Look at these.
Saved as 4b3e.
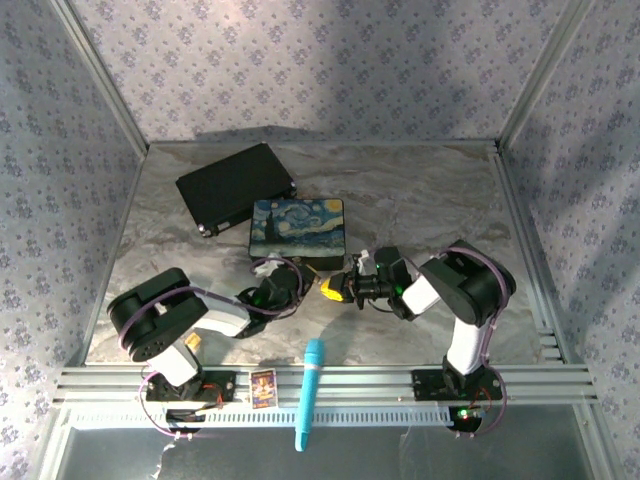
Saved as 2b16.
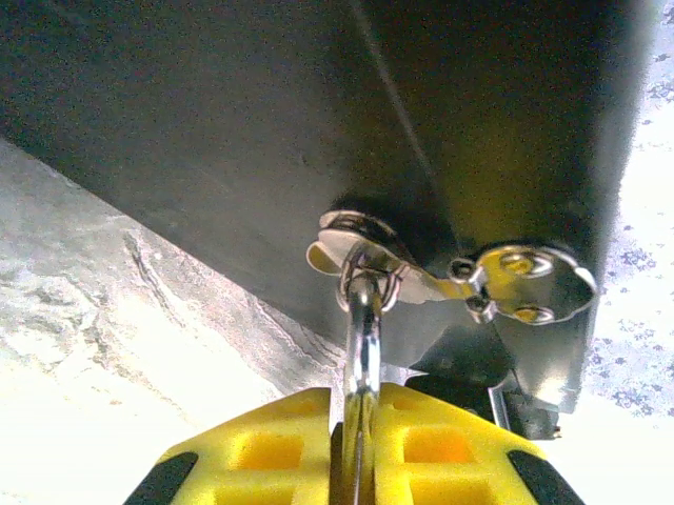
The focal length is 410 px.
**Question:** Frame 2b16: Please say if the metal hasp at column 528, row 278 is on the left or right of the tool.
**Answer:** right

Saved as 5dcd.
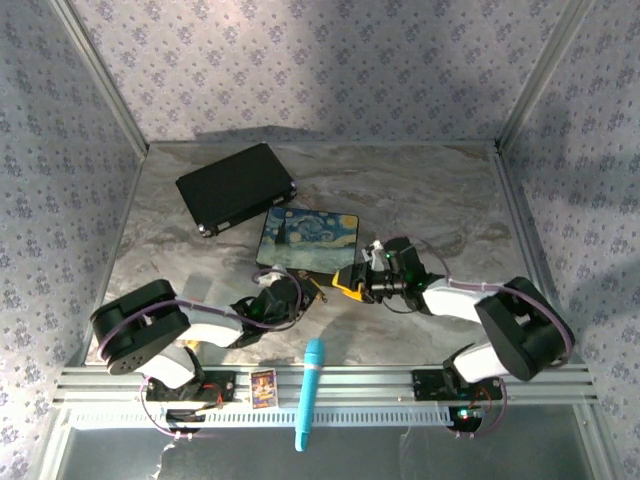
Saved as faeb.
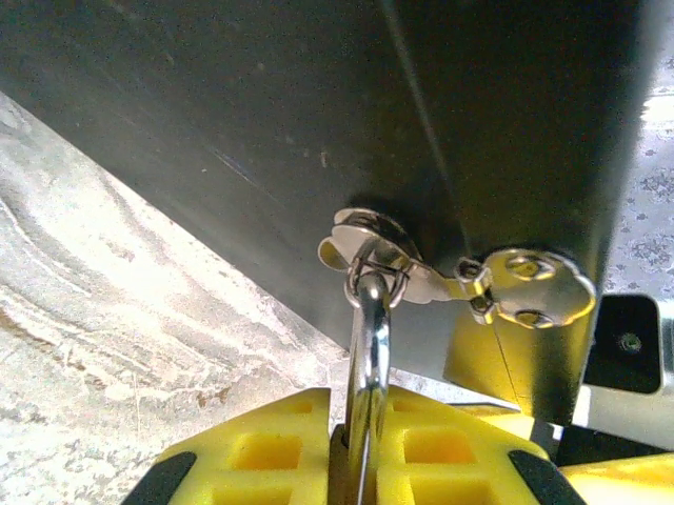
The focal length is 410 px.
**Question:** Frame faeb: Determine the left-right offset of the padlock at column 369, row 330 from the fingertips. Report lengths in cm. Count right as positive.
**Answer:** +0.4

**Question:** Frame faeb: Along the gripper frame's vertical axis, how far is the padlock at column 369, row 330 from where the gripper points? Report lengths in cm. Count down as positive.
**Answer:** -3.2

